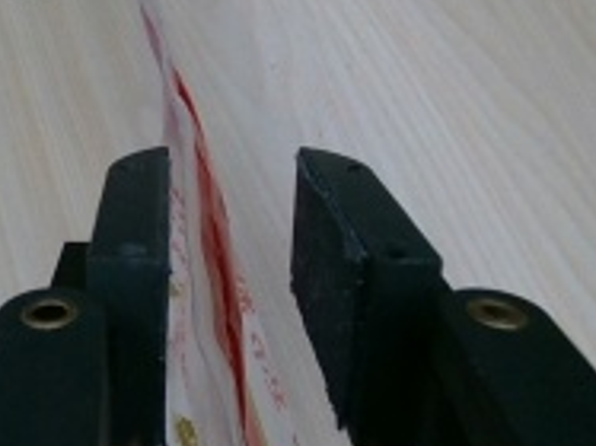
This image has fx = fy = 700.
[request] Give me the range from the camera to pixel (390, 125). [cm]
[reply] approx. 34.1 centimetres
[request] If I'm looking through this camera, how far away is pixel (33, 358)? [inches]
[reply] approx. 2.4 inches
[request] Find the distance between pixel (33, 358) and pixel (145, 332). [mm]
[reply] approx. 16 millimetres
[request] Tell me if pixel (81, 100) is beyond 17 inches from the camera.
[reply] no
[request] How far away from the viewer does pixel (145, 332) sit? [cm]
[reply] approx. 7.6 centimetres
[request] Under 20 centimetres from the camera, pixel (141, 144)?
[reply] no
